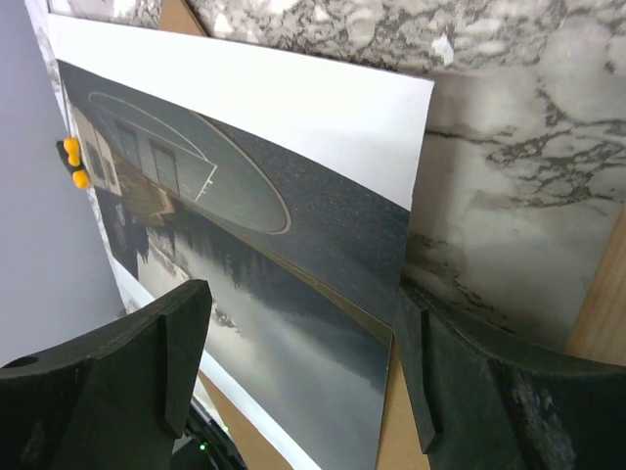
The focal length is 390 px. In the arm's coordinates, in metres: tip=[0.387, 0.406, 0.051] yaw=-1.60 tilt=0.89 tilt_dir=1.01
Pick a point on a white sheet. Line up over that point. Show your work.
White sheet: pixel (350, 117)
Spot straight below the gripper: (345, 263)
Offset right in the image ≈ 0.001 m
Offset up in the image ≈ 0.061 m
Image right, in the arm's axes = (cos(yaw), sin(yaw)) = (cos(-1.60), sin(-1.60)) = (-0.029, -1.000)
Image up, in the arm's axes = (-sin(yaw), cos(yaw)) = (1.000, -0.029)
Move = offset right × image right + offset up × image up = 0.001 × (-0.029, -1.000) + 0.061 × (1.000, -0.029) = (0.061, -0.003) m
Goal = tip + move = (0.387, 0.406) + (0.061, -0.003) = (0.448, 0.403) m
Length of the move = √(0.061² + (-0.003)²) = 0.061 m
Lined up before the move (within 0.02 m)? 0.061 ≥ 0.02, so no
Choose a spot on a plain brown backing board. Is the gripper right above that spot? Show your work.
Plain brown backing board: pixel (398, 447)
Spot straight below the gripper: (345, 263)
Offset right in the image ≈ 0.035 m
Offset up in the image ≈ -0.093 m
Image right, in the arm's axes = (cos(yaw), sin(yaw)) = (cos(-1.60), sin(-1.60)) = (-0.029, -1.000)
Image up, in the arm's axes = (-sin(yaw), cos(yaw)) = (1.000, -0.029)
Move = offset right × image right + offset up × image up = 0.035 × (-0.029, -1.000) + (-0.093) × (1.000, -0.029) = (-0.094, -0.032) m
Goal = tip + move = (0.387, 0.406) + (-0.094, -0.032) = (0.293, 0.374) m
Length of the move = √((-0.094)² + (-0.032)²) = 0.099 m
Lined up (within 0.02 m)? 0.099 ≥ 0.02, so no
